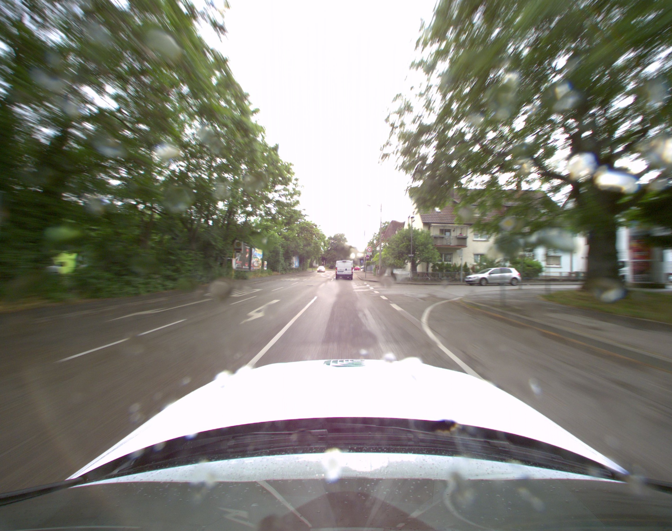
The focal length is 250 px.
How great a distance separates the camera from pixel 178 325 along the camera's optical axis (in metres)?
6.66

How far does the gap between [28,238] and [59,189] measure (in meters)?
1.80

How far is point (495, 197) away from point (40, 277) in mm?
18852

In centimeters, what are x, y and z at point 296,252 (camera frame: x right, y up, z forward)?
(-792, 199, 4495)

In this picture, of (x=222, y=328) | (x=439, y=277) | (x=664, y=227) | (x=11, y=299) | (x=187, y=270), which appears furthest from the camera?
(x=439, y=277)

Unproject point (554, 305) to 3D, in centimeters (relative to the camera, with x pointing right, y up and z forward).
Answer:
(777, -147, 913)

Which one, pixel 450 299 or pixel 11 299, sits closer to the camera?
pixel 11 299

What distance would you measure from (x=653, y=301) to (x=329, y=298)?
11.5 meters

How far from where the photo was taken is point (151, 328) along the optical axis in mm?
6313

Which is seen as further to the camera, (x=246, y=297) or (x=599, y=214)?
(x=246, y=297)

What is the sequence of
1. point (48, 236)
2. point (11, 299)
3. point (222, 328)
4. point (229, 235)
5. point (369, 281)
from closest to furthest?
1. point (222, 328)
2. point (11, 299)
3. point (48, 236)
4. point (229, 235)
5. point (369, 281)

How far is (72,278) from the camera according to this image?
30.3 ft

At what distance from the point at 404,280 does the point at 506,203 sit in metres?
13.6

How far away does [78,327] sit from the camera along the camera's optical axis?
6.45 meters

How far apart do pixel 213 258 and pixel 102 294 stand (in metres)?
9.06

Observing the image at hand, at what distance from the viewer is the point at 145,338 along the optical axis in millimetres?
5455

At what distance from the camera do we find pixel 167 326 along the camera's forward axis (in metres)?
6.45

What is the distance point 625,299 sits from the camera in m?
8.47

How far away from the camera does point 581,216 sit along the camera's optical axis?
878 cm

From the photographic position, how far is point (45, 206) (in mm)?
8101

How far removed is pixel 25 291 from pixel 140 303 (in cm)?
287

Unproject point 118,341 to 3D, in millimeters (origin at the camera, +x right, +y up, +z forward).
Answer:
(-4618, -1585, 5222)

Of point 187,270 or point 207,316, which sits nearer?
point 207,316
